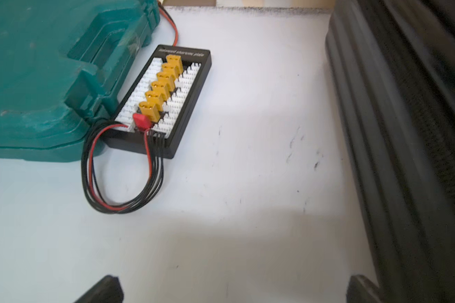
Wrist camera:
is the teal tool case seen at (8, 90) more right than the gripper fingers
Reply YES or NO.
NO
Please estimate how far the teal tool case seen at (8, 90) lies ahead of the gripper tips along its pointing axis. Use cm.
roughly 12.4 cm
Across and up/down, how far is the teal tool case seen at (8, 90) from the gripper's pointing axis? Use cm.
left by 18.0 cm; up by 4.8 cm
